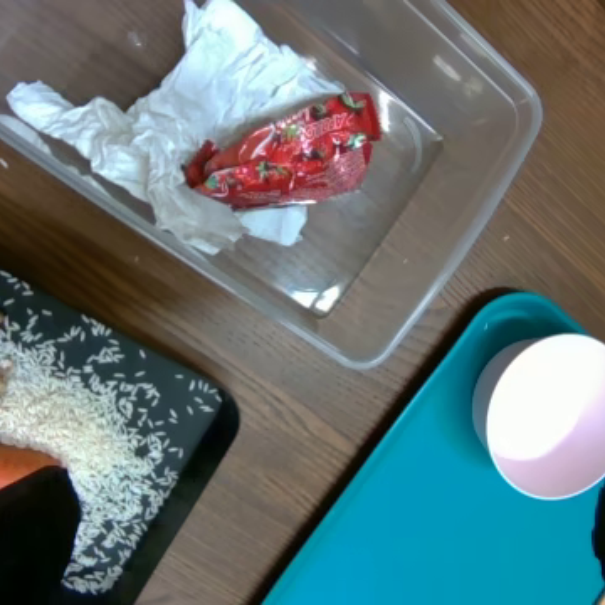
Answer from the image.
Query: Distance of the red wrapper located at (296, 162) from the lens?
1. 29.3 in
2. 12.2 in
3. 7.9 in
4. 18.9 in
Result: 2
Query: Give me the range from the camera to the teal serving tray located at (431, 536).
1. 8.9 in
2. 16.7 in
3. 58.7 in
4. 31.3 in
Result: 2
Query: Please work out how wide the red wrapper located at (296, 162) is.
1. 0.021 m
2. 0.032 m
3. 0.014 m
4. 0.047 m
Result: 4
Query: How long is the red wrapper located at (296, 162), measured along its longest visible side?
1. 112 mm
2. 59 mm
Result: 1
